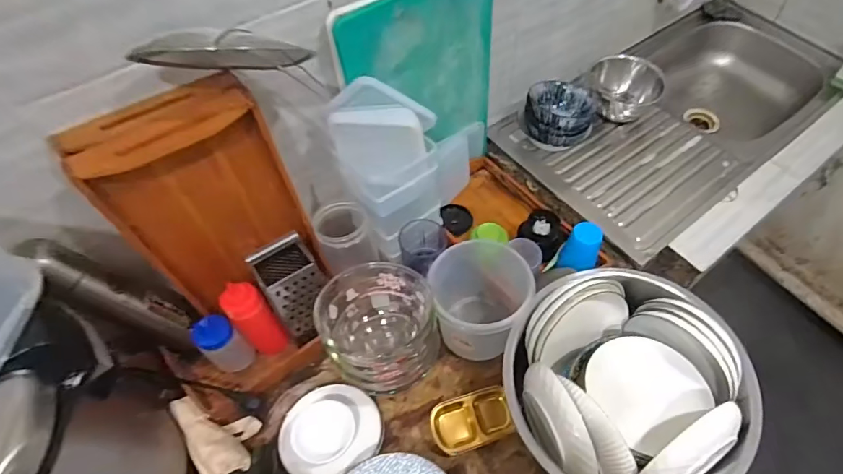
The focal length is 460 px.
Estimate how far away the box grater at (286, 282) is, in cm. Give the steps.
Opposite edges: (259, 249), (315, 337)
Physical size ≈ 17.2 cm
Size in the image = √((315 - 259)² + (337 - 249)²) = 104 px
Depth = focal length × physical size / size in the image = 460 × 17.2 / 104 = 76.1 cm
